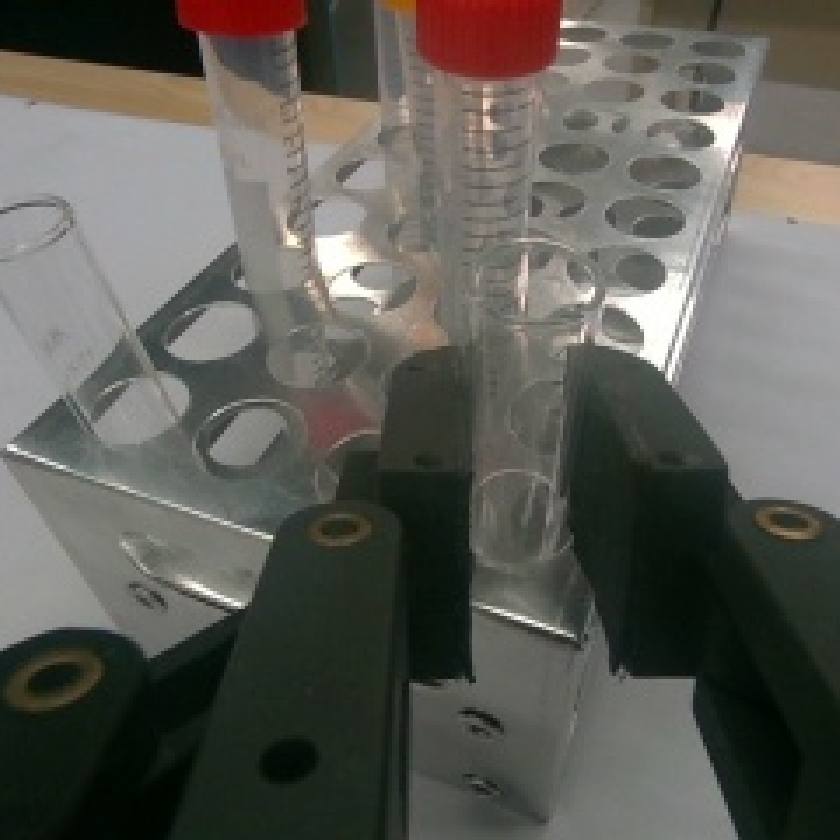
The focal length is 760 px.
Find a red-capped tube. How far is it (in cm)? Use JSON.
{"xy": [488, 40], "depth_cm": 10.4}
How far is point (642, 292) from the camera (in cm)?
15.8
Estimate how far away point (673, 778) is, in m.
0.16
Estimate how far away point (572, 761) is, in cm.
16.1
